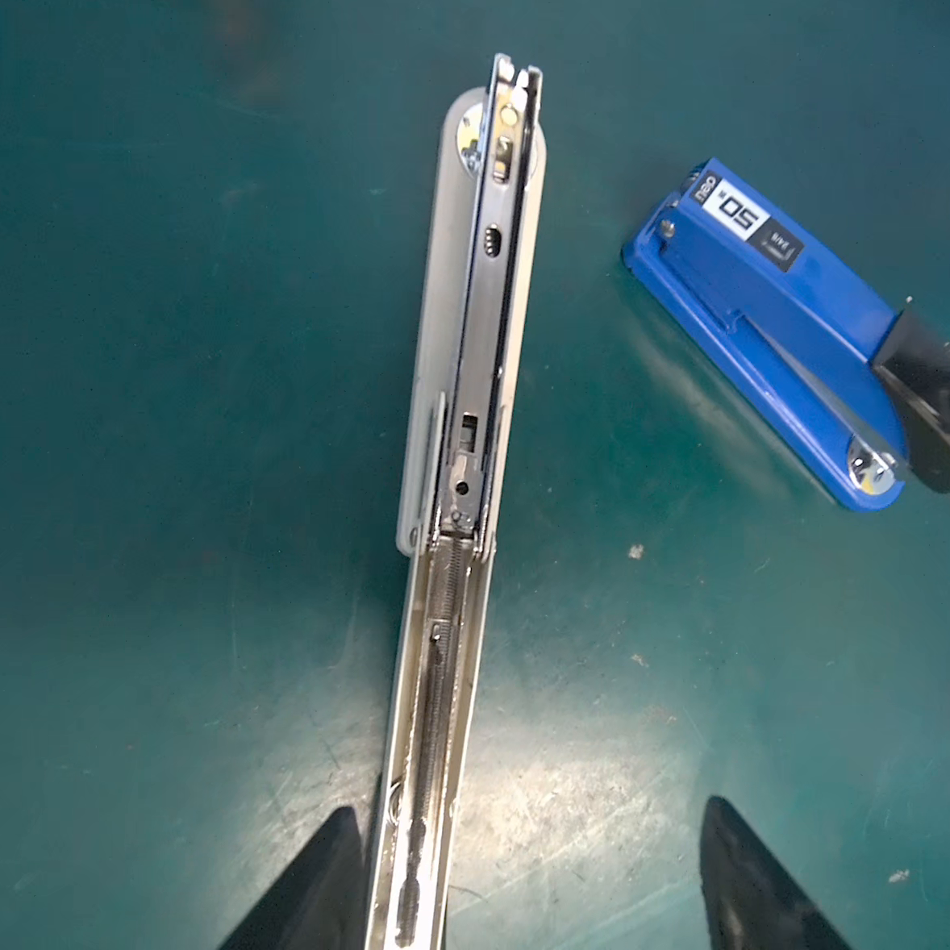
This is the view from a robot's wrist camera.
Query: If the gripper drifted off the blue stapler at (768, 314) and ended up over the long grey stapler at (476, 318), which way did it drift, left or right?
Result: left
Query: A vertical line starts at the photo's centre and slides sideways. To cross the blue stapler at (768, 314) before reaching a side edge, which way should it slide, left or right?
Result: right
